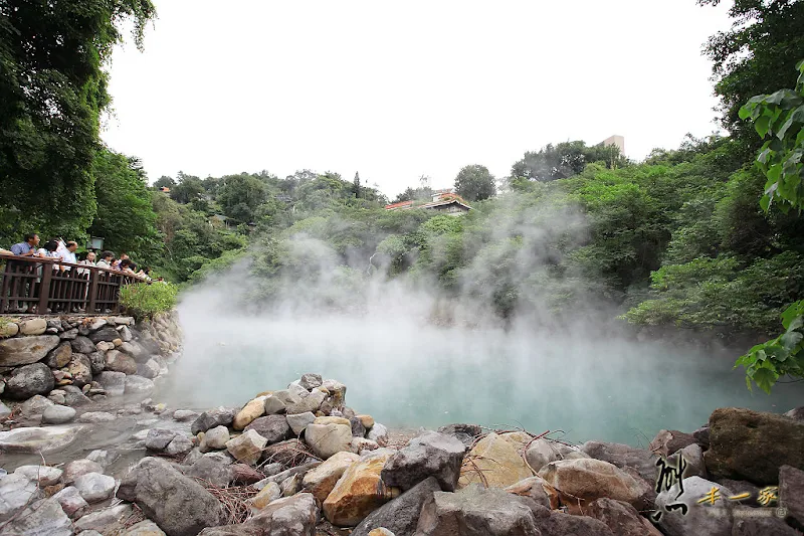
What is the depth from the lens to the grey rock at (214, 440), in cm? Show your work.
Edges: (200, 439), (230, 439)
Real size across the line of sight ≈ 28.9 cm
Apparent size = 230 − 200 = 30 px
Focal length ≈ 410 px
Depth = focal length × real size / apparent size = 410 × 28.9 / 30 = 395.0 cm
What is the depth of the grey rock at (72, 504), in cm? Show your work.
Edges: (61, 489), (83, 514)
Real size across the line of sight ≈ 22.0 cm
Apparent size = √((83 − 61)² + (514 − 489)²) = 33 px
Depth = focal length × real size / apparent size = 410 × 22.0 / 33 = 273.3 cm
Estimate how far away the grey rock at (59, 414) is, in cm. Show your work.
Edges: (42, 413), (75, 415)
Real size across the line of sight ≈ 37.5 cm
Apparent size = √((75 − 42)² + (415 − 413)²) = 33 px
Depth = focal length × real size / apparent size = 410 × 37.5 / 33 = 465.9 cm
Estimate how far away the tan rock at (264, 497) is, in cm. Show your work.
Edges: (249, 505), (280, 486)
Real size across the line of sight ≈ 24.3 cm
Apparent size = √((280 − 249)² + (505 − 486)²) = 36 px
Depth = focal length × real size / apparent size = 410 × 24.3 / 36 = 276.8 cm
